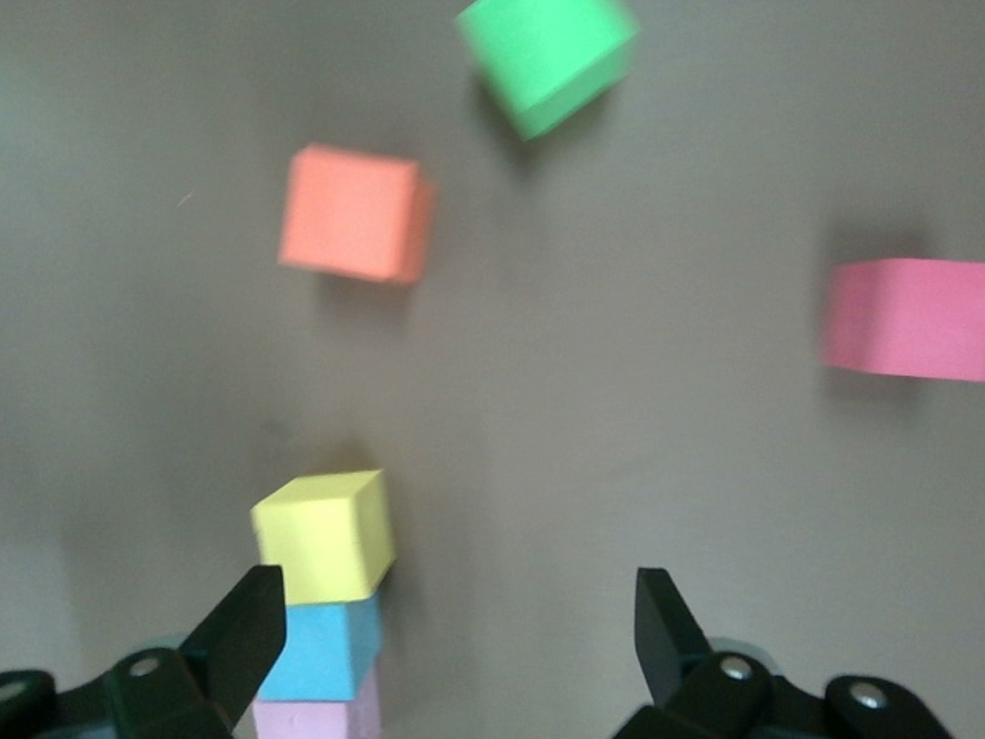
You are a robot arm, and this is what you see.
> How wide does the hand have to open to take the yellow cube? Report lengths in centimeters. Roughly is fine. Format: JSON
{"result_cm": 8}
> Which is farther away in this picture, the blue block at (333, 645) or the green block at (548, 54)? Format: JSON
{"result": "blue block"}
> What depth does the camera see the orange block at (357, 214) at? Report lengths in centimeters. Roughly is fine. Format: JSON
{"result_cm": 32}
